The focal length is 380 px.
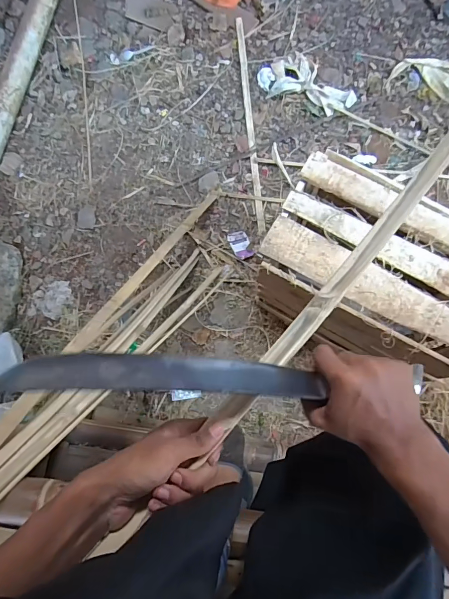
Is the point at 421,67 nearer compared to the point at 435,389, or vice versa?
the point at 435,389

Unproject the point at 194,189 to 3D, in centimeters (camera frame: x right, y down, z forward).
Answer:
(-10.6, -38.4, 132.9)

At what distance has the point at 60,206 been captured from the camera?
1.342m

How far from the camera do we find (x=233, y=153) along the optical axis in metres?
1.361

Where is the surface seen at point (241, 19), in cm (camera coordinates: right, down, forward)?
(6.6, -110.0, 150.0)

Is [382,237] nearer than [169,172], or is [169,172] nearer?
[382,237]

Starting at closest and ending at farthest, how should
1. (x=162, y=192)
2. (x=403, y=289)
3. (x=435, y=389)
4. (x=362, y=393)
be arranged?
(x=362, y=393) → (x=403, y=289) → (x=435, y=389) → (x=162, y=192)

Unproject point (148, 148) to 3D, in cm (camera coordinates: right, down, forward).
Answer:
(-27.1, -54.2, 136.9)

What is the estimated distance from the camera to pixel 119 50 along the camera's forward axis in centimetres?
148.7

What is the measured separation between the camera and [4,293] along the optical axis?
4.033 ft

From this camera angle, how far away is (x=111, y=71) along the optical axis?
57.62 inches

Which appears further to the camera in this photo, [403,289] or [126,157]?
[126,157]

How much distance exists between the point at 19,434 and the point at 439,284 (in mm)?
834

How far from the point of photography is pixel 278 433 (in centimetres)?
113.5

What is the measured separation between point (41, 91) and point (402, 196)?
1.499 metres

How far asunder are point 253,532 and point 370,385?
9.61 inches

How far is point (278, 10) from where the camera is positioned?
151.2 centimetres

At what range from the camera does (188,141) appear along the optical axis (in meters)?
1.382

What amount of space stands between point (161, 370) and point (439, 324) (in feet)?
2.233

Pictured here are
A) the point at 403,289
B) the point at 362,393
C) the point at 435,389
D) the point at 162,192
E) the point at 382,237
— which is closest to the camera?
the point at 362,393

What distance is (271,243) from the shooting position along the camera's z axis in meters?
0.840

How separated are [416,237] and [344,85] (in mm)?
892

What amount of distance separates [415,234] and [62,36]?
1510 mm
